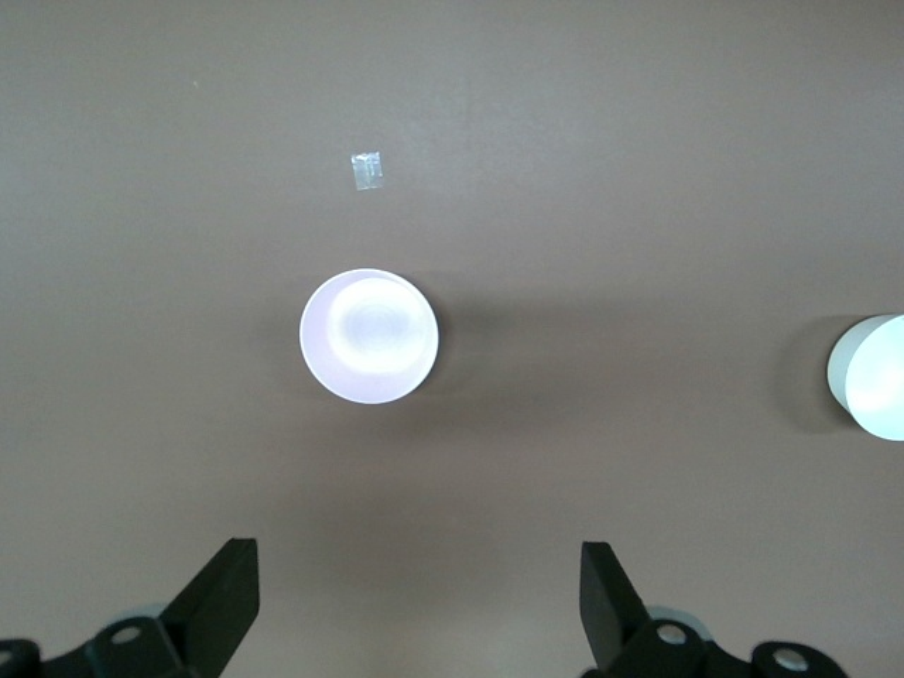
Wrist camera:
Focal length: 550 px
1. Any idea how wide the pink bowl at [369, 338] is in inches?
4.8
2. what is distance of the white bowl at [872, 376] to the camera
[inches]
20.0
3. Estimate the real-world distance between the pink bowl at [369, 338] and the white bowl at [872, 376]. [inches]
18.6
4. i need the depth for the pink bowl at [369, 338]
[inches]
20.1
